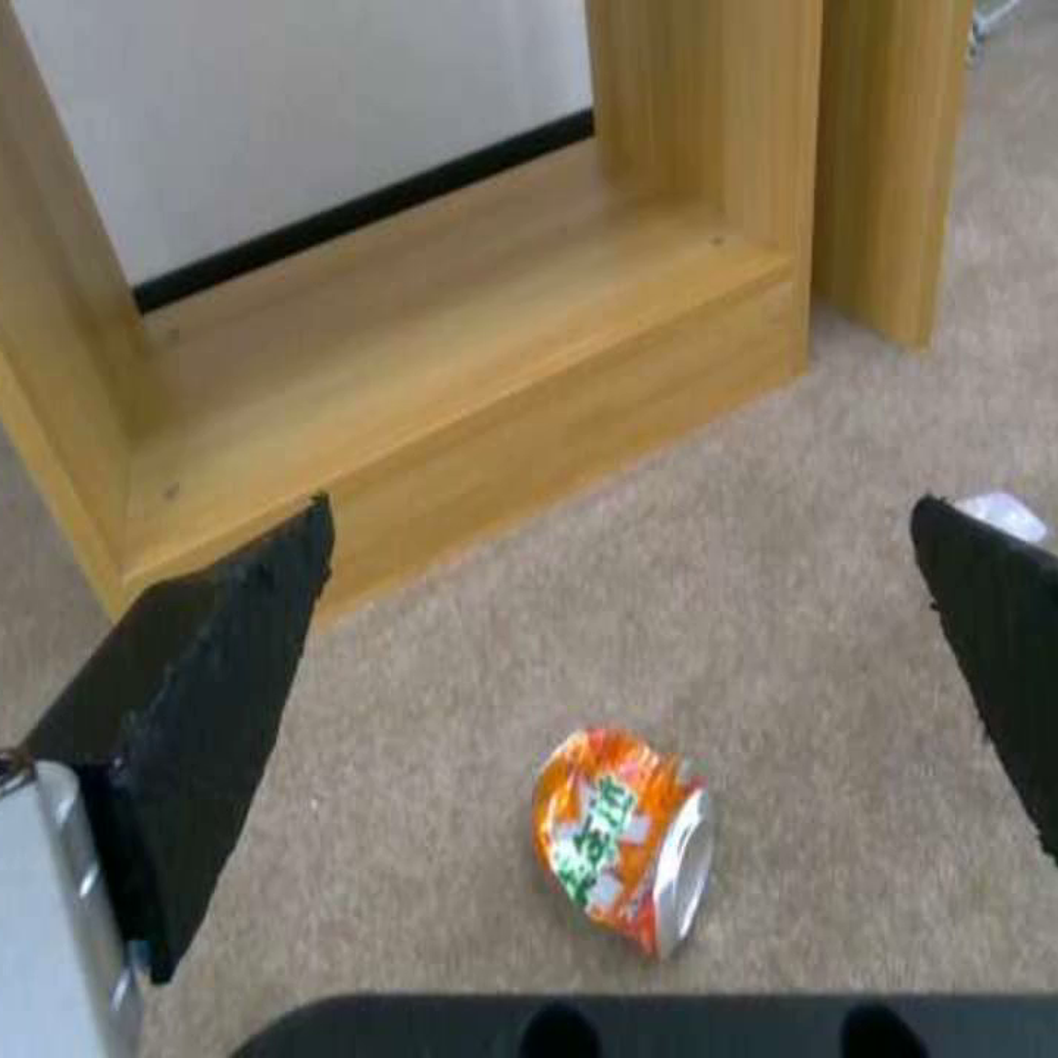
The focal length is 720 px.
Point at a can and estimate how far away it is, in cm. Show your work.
Position in the image: (623, 813)
Edge pixels: (535, 791), (707, 877)
Span in pixels = √((707 − 535)² + (877 − 791)²) = 192 px
Real span ≈ 9.4 cm
Distance from the camera = focal length × real span / span in pixels = 720 × 9.4 / 192 = 35.2 cm
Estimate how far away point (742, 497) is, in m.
0.559
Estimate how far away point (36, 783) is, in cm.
6.0
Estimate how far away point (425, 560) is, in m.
0.558
